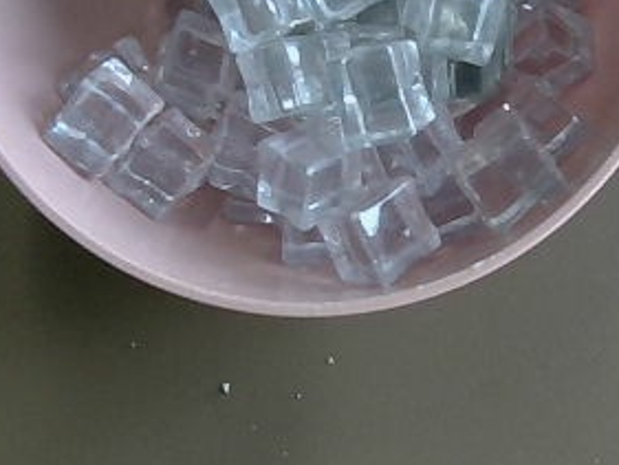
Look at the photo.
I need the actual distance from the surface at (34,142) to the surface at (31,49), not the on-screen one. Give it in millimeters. 33 millimetres
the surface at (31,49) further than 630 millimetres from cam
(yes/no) no
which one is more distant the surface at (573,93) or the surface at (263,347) the surface at (263,347)
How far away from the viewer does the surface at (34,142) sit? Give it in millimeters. 284 millimetres
